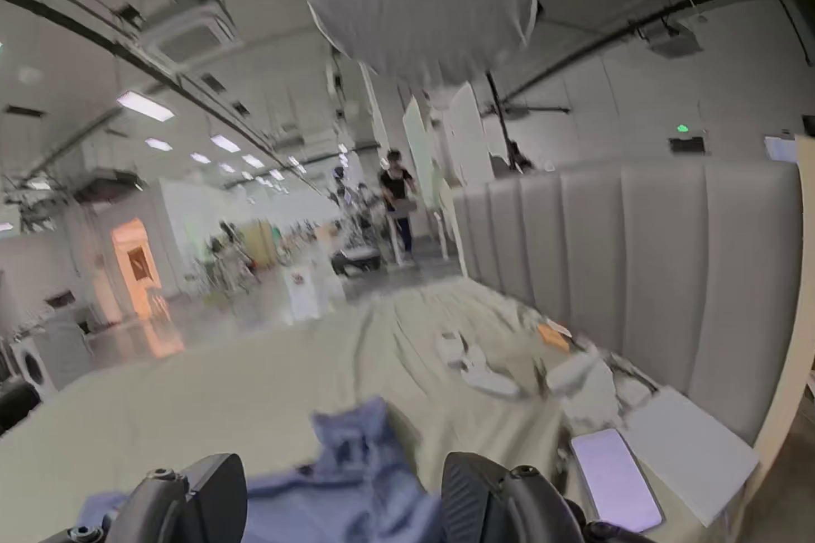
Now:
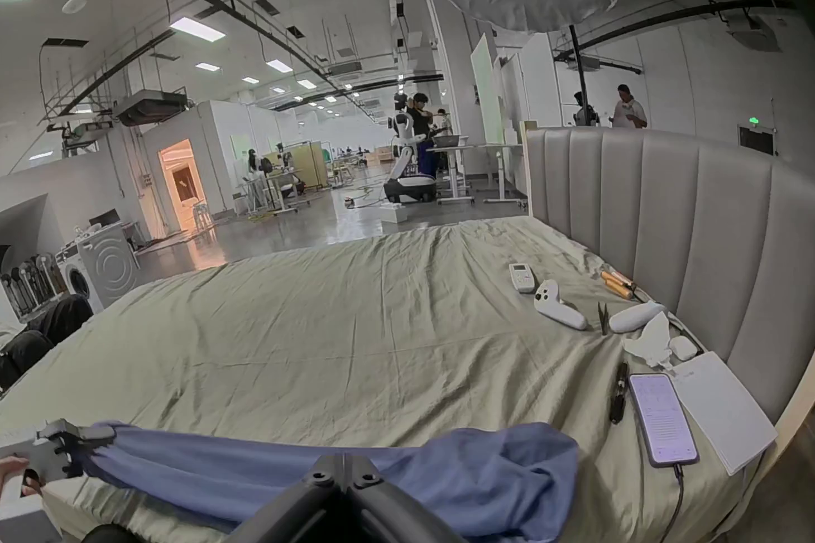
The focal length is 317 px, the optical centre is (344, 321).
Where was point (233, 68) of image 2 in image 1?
[182, 147]
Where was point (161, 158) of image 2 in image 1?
[115, 239]
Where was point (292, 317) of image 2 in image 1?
[219, 413]
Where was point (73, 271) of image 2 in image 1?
[27, 355]
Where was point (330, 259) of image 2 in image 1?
[264, 346]
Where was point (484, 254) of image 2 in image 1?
[415, 326]
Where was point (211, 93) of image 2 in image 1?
[162, 172]
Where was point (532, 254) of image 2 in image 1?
[464, 319]
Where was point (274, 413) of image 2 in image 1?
hidden
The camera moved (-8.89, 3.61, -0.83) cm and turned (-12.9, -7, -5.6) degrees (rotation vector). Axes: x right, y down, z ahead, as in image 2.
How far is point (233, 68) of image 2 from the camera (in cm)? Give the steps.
In image 1: (182, 147)
Lens distortion: too large to triangulate
Depth by eye ~ 528.0 cm
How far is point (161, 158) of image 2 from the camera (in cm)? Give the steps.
In image 1: (115, 239)
Lens distortion: too large to triangulate
Depth by eye ~ 590.8 cm
